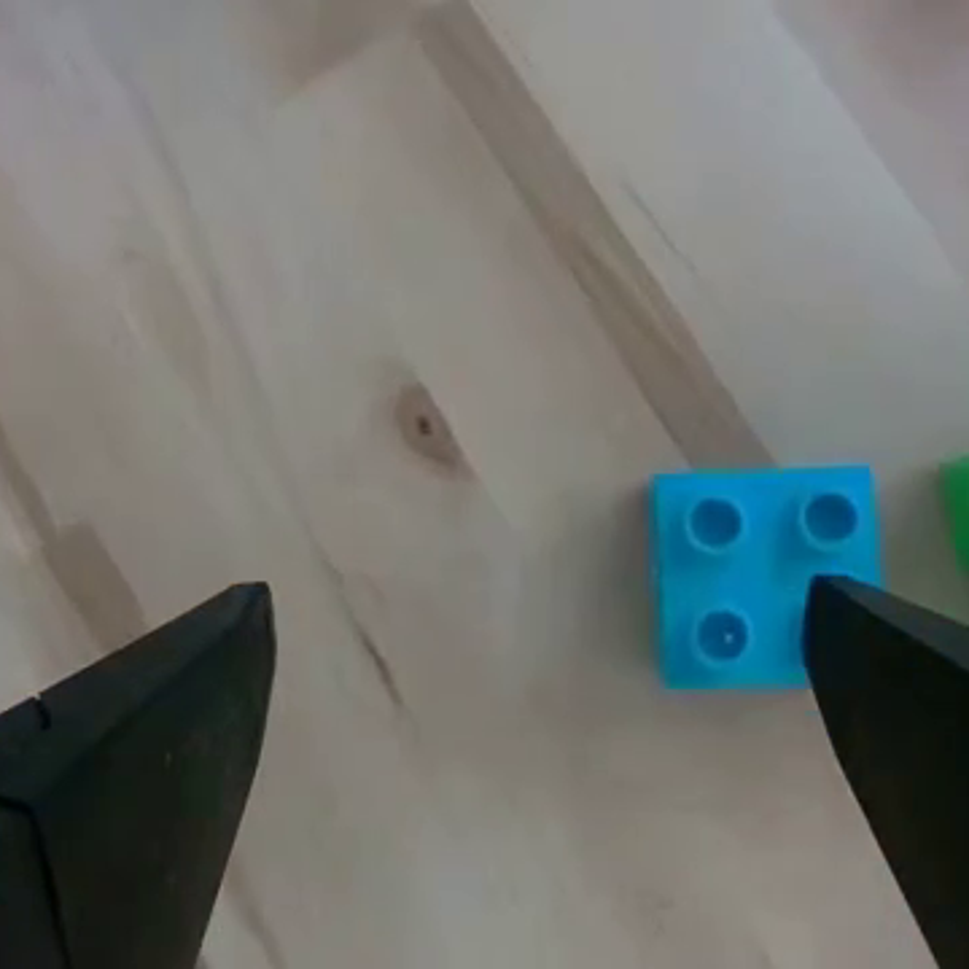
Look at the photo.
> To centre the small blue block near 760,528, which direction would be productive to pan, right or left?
right
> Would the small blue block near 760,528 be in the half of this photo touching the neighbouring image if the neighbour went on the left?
no
